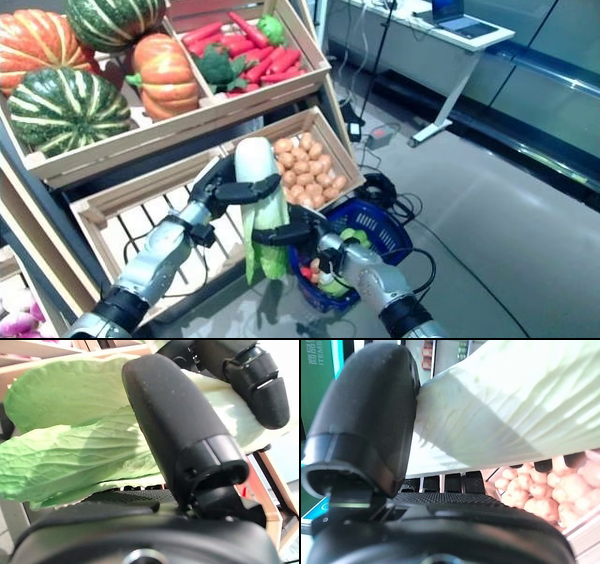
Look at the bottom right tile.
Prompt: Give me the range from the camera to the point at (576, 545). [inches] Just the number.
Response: 12.2

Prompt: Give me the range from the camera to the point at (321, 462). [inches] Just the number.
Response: 1.8

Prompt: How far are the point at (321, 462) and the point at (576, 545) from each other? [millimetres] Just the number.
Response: 487

